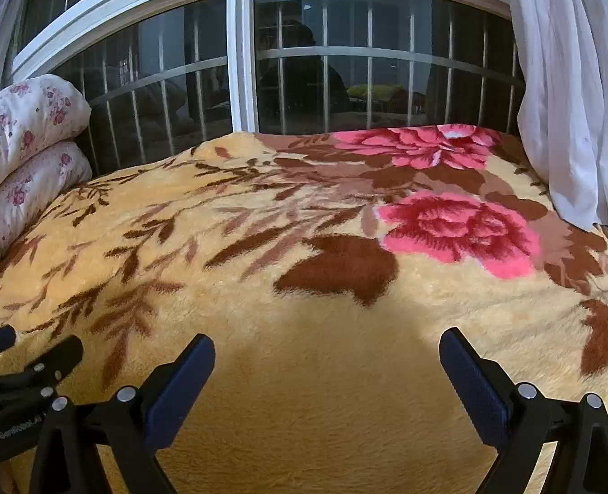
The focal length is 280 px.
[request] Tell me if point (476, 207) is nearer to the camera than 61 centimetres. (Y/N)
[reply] Y
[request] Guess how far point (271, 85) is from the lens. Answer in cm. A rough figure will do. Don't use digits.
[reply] Sixty-one centimetres
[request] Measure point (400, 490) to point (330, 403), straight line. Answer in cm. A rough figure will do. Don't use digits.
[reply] Six centimetres
